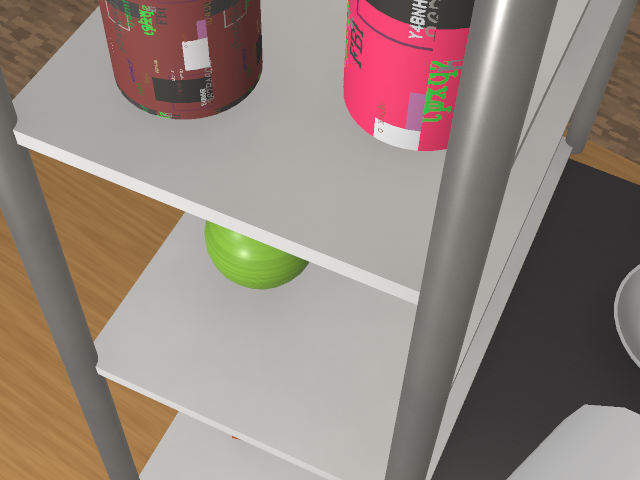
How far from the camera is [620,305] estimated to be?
836 millimetres

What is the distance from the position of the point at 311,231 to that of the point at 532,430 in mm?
478

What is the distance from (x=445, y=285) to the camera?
0.341 m

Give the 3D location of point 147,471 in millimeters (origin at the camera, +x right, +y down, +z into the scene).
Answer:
(-135, 181, 765)

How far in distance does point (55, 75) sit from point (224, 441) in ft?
1.382

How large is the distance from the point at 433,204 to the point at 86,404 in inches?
12.30

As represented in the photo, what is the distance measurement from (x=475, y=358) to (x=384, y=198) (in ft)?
1.513

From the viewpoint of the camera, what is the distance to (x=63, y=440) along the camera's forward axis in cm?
78.8

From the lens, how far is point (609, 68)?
34.73 inches

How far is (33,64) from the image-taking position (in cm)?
200.8

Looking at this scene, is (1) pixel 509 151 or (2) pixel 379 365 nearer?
(1) pixel 509 151

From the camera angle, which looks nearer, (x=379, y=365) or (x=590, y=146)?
(x=379, y=365)

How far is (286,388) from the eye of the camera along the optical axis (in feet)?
1.894

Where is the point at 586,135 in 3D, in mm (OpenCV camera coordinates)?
(260, -102, 956)

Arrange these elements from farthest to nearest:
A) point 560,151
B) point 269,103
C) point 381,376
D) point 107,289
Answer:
point 560,151
point 107,289
point 381,376
point 269,103

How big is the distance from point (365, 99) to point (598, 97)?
1.887ft

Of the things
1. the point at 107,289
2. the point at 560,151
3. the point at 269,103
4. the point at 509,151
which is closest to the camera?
the point at 509,151

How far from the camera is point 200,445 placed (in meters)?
0.778

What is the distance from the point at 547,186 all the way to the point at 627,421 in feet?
1.969

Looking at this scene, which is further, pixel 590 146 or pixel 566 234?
pixel 590 146

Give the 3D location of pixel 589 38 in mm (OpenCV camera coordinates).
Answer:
(209, -156, 758)

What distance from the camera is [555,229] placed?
92.0cm

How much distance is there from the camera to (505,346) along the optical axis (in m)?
0.846
